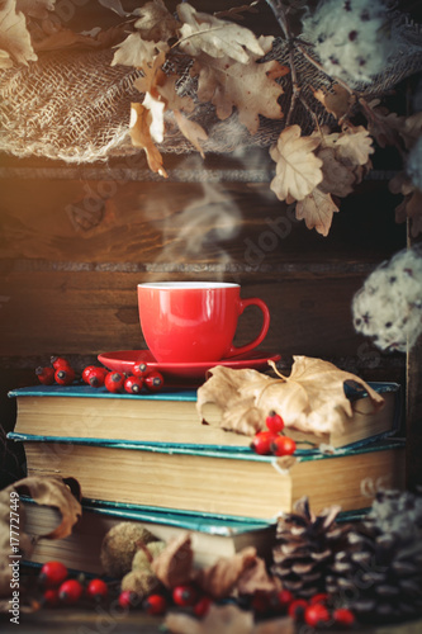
> From the image, estimate how long the red saucer really is.
About 13.2 centimetres
> From the image, estimate how long the pine cone seen at (307, 548) really is.
About 5.5 centimetres
> From the image, estimate how long the red ceramic cup really is.
About 9.8 centimetres
> From the image, estimate how long the cluster of red berry seen at (102, 377) really is.
About 9.0 centimetres
> What depth does the camera see the stack of book at?
About 64.1 centimetres
> Give the 3D distance separating the stack of book seen at (188, 467) and the red ceramic cup seen at (194, 320).
About 12.5 centimetres
> Can you see whether the pine cone seen at (307, 548) or the cluster of red berry seen at (102, 377) is farther from the camera?
The cluster of red berry
